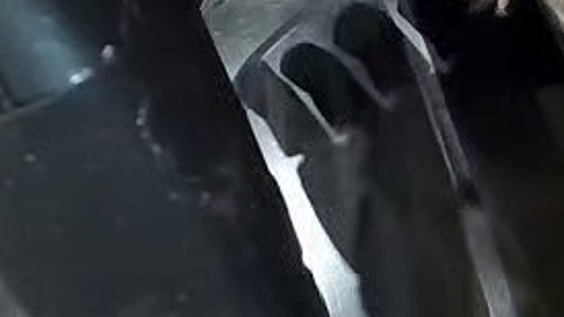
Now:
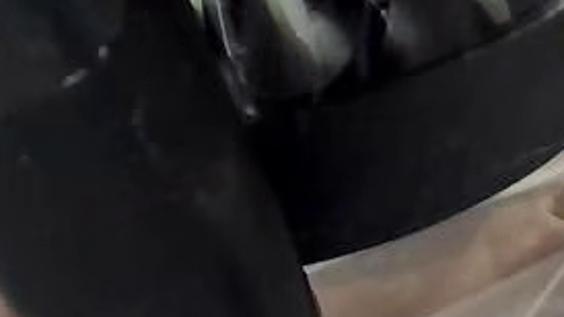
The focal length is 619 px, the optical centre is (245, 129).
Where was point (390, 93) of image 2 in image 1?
moved
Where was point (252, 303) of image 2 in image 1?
on the gripper
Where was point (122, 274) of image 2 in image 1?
on the gripper
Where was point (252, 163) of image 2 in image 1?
on the gripper
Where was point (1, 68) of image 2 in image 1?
on the gripper
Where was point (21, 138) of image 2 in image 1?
on the gripper
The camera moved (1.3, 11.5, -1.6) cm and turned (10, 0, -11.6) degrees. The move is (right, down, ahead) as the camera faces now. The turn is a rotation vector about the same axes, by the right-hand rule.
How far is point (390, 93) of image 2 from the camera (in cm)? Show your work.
In image 1: it moved, so can't triangulate
Estimated depth: about 9.1 cm
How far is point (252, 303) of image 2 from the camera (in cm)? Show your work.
In image 1: it moves with the camera, so can't triangulate
Estimated depth: about 8.0 cm
